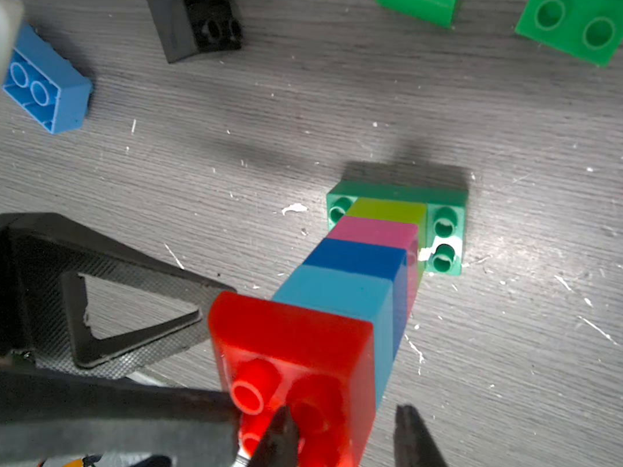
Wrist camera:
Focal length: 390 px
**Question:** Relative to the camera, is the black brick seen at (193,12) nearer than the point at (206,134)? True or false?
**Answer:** true

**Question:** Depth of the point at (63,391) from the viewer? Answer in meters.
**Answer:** Approximately 0.097 m.

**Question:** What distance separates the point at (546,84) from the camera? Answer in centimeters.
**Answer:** The camera is 13.8 cm from the point at (546,84).

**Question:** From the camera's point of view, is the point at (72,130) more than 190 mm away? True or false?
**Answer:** true

